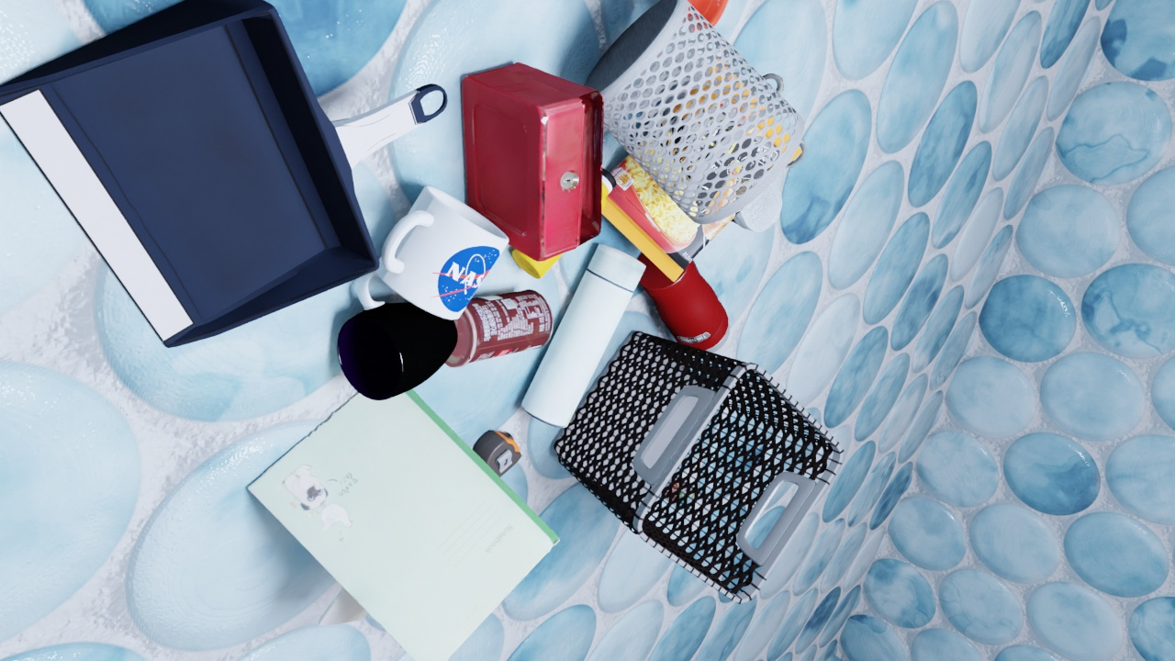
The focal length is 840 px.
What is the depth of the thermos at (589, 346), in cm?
104.8
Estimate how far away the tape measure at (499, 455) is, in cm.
105.2
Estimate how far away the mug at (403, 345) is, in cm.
81.7
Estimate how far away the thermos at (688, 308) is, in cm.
118.1
